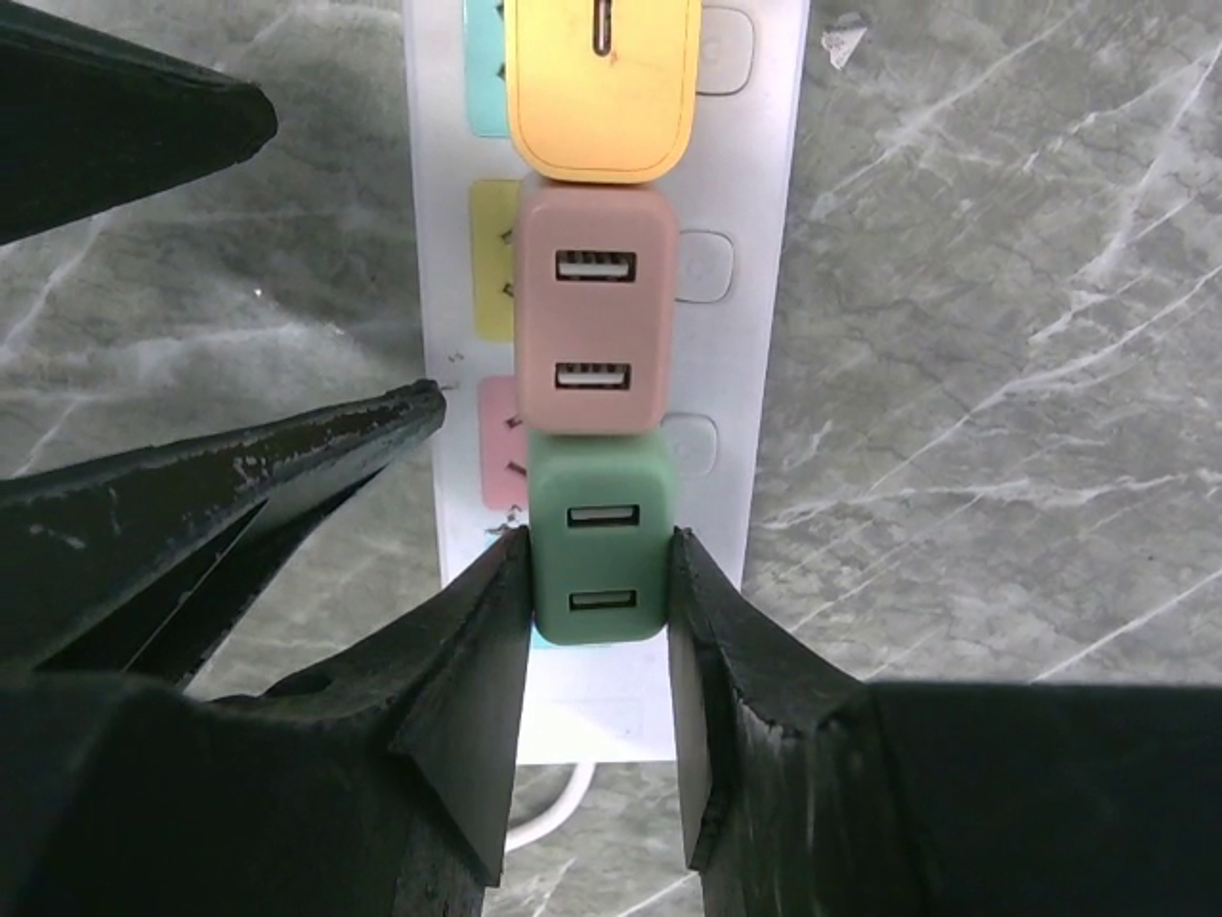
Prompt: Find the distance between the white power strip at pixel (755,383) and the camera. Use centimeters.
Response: approx. 17.4 centimeters

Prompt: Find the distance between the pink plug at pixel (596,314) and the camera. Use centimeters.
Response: approx. 11.9 centimeters

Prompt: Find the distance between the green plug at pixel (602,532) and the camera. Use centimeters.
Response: approx. 13.2 centimeters

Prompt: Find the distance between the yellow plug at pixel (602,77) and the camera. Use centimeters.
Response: approx. 10.8 centimeters

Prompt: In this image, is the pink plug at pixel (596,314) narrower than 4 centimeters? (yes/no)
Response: yes

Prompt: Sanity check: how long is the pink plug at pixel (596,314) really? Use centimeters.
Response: approx. 4.0 centimeters

